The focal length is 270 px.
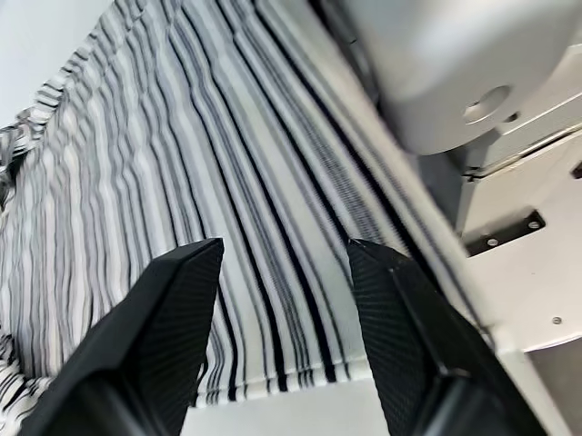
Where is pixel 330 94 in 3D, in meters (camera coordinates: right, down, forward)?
(0.019, -0.070, 0.139)

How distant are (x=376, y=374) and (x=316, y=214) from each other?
7.2 centimetres

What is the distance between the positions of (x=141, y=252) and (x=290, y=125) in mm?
148

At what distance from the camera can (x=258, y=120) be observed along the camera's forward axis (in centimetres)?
16.1

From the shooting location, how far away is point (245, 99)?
0.557 ft

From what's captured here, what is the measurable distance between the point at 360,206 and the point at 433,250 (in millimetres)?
34

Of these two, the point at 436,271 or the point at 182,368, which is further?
the point at 436,271

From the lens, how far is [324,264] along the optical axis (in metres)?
0.12

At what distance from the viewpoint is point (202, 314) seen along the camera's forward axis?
3.27 inches

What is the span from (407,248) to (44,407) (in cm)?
10.8

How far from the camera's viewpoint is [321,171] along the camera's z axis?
0.439ft

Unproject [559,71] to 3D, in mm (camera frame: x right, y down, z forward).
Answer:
(150, -91, 150)

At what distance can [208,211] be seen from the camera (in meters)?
0.17

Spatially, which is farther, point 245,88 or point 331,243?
point 245,88

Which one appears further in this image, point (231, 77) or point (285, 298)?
point (231, 77)

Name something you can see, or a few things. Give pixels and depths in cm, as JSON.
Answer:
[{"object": "striped cloth", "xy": [182, 182], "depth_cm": 19.3}]

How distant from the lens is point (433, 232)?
0.10m

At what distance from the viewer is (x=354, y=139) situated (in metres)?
0.13
